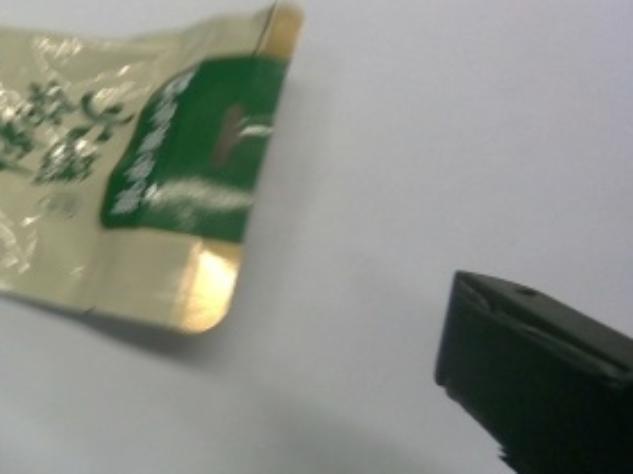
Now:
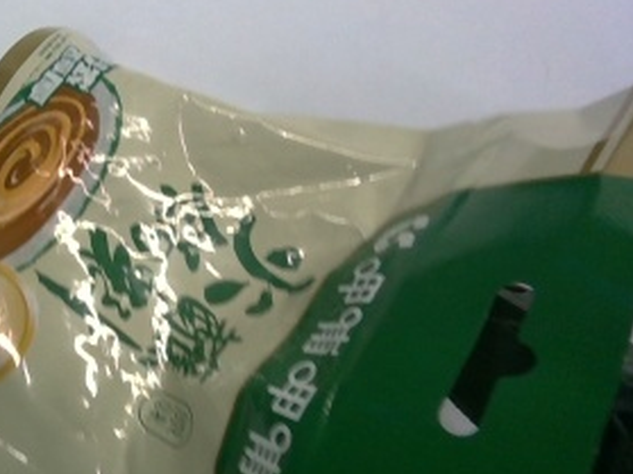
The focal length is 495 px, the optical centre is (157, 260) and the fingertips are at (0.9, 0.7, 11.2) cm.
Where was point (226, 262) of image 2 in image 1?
[78, 117]
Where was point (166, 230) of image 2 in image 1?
[37, 107]
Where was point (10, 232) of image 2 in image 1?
out of view
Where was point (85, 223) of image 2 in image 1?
out of view
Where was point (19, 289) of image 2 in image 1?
out of view
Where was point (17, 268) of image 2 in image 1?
out of view
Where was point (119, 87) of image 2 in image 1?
out of view
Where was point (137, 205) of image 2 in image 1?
[16, 96]
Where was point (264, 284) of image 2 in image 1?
[104, 123]
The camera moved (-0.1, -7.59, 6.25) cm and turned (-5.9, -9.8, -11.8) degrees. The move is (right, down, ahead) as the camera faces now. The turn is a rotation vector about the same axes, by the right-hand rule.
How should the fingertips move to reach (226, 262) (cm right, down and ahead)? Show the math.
Same point in image 1: (78, 117)
Lens distortion: small
Corrected for the turn = (78, 117) rotated by (5.9, 9.8, 11.8) degrees = (199, 57)
Shift in y = 57 - 262 = -205 px
Pixels from centre = 57 - 260 = -203 px
Depth = (focal length * move down - pixels from centre * move ahead) / shift = (495 * (-7.59) - (-203) * 6.25) / (-205) = (-3757.05 - (-1268.75)) / (-205) = -2488.3 / (-205) = 12.1 cm
Right of the camera = (x - centre x) * depth / focal length = (226 - 157) * 12.1 / 495 = 1.7 cm
Down from the camera = (y - centre y) * depth / focal length = (262 - 260) * 12.1 / 495 = 0.0 cm
From the fingertips = (right, down, depth) - fingertips = (1.7, 0.0, 12.1) - (0.9, 0.7, 11.2) = (0.8, -0.7, 0.9) cm
If I closed now, would that point be between the fingertips? maybe
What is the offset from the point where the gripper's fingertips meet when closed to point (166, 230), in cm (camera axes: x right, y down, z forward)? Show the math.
Same point in image 1: (37, 107)
Lens distortion: small
Corrected for the turn = (37, 107) rotated by (5.9, 9.8, 11.8) degrees = (160, 40)
Shift in y = 40 - 230 = -190 px
Pixels from centre = 40 - 260 = -220 px
Depth = (focal length * move down - pixels from centre * move ahead) / shift = (495 * (-7.59) - (-220) * 6.25) / (-190) = (-3757.05 - (-1375)) / (-190) = -2382.05 / (-190) = 12.5 cm
Right of the camera = (x - centre x) * depth / focal length = (166 - 157) * 12.5 / 495 = 0.2 cm
Down from the camera = (y - centre y) * depth / focal length = (230 - 260) * 12.5 / 495 = -0.8 cm
From the fingertips = (right, down, depth) - fingertips = (0.2, -0.8, 12.5) - (0.9, 0.7, 11.2) = (-0.7, -1.5, 1.3) cm
If I closed now, would that point be between the fingertips? no
